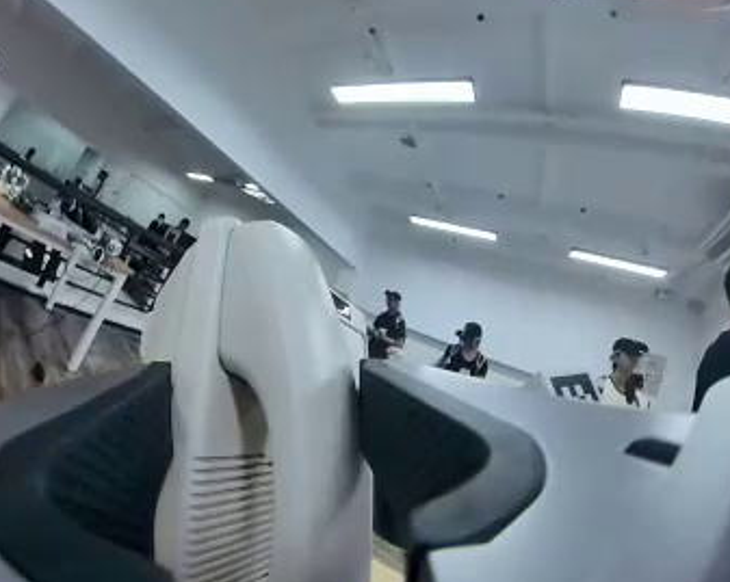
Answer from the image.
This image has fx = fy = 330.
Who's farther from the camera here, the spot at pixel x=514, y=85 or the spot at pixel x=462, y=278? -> The spot at pixel x=462, y=278 is deeper.
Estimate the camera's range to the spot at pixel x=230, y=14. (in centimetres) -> 255 centimeters or so.
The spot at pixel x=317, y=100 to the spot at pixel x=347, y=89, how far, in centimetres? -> About 191 centimeters apart.
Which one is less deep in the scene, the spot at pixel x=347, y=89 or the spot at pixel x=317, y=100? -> The nearer one is the spot at pixel x=347, y=89.
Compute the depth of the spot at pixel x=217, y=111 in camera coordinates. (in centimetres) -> It's roughly 293 centimeters from the lens.
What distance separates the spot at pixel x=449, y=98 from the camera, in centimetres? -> About 225 centimeters.
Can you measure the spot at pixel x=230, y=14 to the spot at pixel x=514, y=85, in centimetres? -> Close to 318 centimeters.
